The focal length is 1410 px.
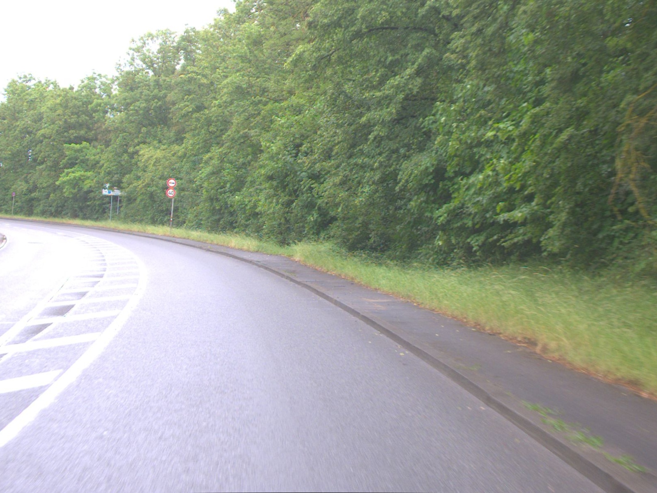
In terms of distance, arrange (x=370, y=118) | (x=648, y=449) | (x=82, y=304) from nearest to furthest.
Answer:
(x=648, y=449) → (x=82, y=304) → (x=370, y=118)

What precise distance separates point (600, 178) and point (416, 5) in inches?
526

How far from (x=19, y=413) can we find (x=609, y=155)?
1769cm

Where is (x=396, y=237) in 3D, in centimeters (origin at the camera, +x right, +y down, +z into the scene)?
(213, -27, 4393)

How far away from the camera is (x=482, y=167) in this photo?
34.2 meters

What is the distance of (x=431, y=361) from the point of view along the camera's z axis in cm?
1529

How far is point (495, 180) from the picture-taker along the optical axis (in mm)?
31070

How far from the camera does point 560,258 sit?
2981 cm

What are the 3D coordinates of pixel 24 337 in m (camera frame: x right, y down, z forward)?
(-3.87, 1.15, 17.87)

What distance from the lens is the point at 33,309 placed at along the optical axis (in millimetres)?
22940

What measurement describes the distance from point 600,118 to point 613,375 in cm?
1424

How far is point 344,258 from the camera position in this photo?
40203 mm

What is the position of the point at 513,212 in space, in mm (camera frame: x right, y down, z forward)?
(3986, -738, 30422)

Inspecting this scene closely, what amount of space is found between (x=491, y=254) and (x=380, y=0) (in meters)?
7.50

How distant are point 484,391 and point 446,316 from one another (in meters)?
8.74

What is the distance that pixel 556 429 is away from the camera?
9.79 meters

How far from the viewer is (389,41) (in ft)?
123

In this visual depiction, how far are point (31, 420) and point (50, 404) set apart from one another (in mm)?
840

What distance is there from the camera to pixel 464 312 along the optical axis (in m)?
21.5

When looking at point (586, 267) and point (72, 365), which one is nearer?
point (72, 365)

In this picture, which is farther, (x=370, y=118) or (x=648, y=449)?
(x=370, y=118)

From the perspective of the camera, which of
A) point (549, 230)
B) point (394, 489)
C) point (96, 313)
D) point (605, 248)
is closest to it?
point (394, 489)

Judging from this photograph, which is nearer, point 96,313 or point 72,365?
point 72,365
